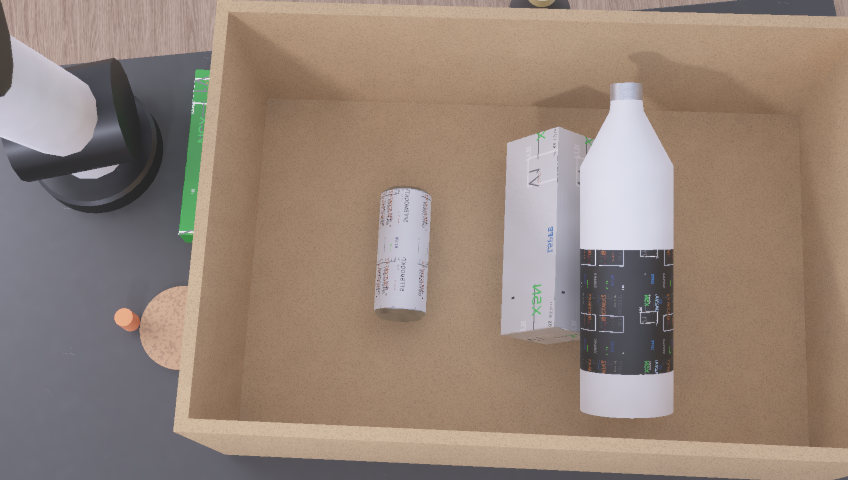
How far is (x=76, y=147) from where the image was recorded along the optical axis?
1173mm

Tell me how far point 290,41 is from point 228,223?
0.189m

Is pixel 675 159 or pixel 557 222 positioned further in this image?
pixel 675 159

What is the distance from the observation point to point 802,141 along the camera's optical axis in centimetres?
128.2

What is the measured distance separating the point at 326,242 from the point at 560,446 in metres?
0.393

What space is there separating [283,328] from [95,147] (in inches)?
10.44

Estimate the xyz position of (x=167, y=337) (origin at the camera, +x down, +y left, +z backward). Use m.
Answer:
(0.102, 0.269, -1.268)

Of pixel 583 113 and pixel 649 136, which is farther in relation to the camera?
pixel 583 113

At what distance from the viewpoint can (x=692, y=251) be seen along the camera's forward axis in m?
1.270

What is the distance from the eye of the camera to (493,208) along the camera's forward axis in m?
1.291

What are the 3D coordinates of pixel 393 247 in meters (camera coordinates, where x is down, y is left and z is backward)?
(0.008, 0.031, -1.231)

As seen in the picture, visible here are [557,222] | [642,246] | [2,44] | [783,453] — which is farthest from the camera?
[557,222]

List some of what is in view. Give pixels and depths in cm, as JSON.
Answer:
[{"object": "cap", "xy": [127, 319], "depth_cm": 125.0}, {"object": "box", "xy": [543, 237], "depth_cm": 119.2}]

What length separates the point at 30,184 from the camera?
132.3 cm

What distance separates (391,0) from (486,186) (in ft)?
3.150

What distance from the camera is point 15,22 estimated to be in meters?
2.193

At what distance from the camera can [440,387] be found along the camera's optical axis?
124.4cm

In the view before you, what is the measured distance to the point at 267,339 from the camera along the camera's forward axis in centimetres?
126.4
